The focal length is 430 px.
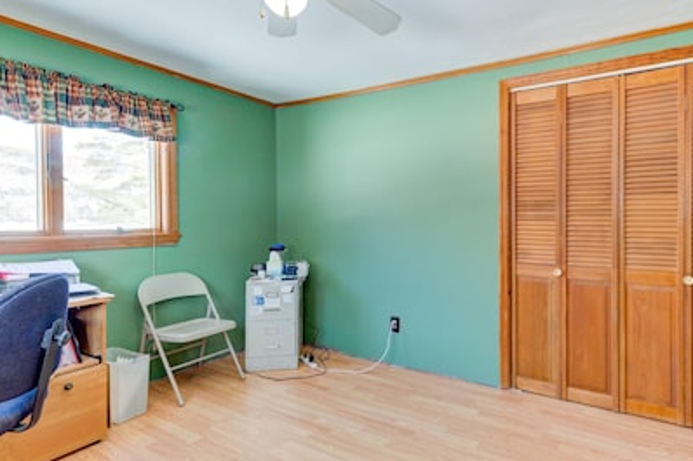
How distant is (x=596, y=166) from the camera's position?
252 cm

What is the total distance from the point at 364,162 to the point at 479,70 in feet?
3.67

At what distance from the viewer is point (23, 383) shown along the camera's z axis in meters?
1.58

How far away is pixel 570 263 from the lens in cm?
261

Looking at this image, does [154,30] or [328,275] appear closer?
[154,30]

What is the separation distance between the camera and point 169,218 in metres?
3.37

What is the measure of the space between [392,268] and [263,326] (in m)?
1.09

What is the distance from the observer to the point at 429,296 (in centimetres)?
323

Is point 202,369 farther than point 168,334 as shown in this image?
Yes

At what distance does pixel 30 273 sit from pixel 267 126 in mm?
2213

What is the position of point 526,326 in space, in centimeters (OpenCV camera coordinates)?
(124, 66, 279)

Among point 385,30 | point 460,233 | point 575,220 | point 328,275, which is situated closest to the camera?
point 385,30

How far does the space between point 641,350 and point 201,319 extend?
9.99ft

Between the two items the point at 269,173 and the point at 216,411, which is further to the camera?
the point at 269,173

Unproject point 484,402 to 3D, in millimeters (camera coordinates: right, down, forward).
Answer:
(901, 1116, 2642)

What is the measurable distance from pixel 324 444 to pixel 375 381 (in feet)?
2.98

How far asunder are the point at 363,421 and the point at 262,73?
2514mm

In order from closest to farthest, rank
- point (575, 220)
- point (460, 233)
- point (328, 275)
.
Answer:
point (575, 220) → point (460, 233) → point (328, 275)

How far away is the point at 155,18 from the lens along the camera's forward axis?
2556 mm

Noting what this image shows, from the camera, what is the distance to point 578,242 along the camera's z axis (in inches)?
102

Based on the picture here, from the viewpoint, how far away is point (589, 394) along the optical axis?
2.50m

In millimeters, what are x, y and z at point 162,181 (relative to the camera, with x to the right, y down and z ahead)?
(-1291, -332, 3338)

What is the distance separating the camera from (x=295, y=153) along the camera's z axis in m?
4.06
